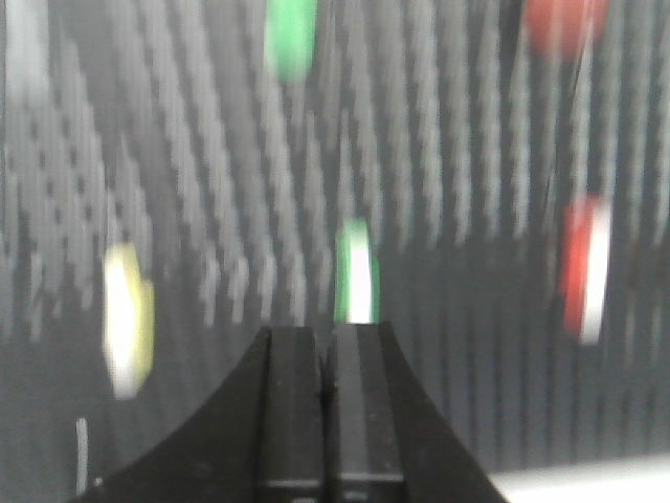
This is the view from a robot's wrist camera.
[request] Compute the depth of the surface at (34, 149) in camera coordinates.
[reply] ~26.4 centimetres.
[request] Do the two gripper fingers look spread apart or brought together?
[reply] Brought together
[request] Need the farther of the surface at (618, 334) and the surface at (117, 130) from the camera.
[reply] The surface at (618, 334).
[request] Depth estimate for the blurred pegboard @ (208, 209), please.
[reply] ~27.7 centimetres.
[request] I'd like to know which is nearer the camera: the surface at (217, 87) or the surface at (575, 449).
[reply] The surface at (217, 87).
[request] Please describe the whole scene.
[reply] Dark gripper fingers reach up from the bottom edge toward a dark surface covered in pale, blurry streaks. Several colored shapes in green, red and yellow, some of them partly white, stand out against it. The picture is out of focus, so it is hard to tell exactly what the shapes are.
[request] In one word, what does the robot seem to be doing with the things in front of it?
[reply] Reaching
